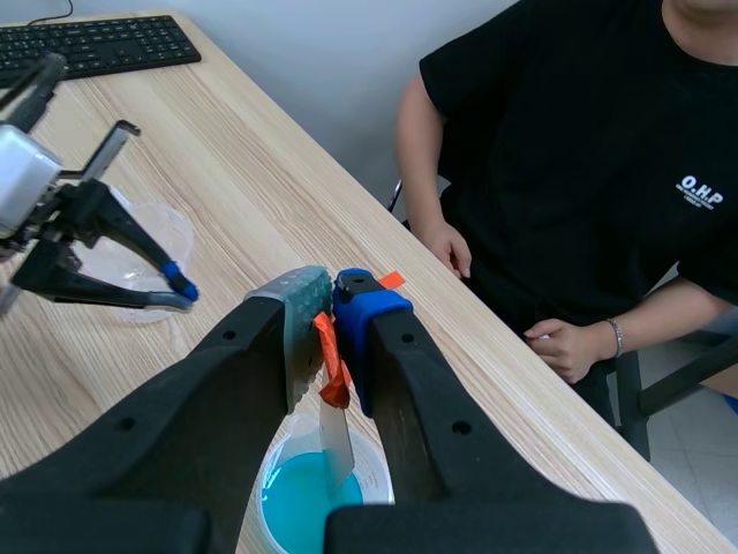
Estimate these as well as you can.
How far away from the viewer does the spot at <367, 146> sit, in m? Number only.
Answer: 1.003
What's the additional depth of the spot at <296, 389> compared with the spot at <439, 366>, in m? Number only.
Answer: 0.032
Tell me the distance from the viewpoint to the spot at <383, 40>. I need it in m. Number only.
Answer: 0.823
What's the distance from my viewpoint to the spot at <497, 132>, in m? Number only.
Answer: 0.678
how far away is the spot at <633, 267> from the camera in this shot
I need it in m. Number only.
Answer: 0.658
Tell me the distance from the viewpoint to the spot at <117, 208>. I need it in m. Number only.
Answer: 0.264
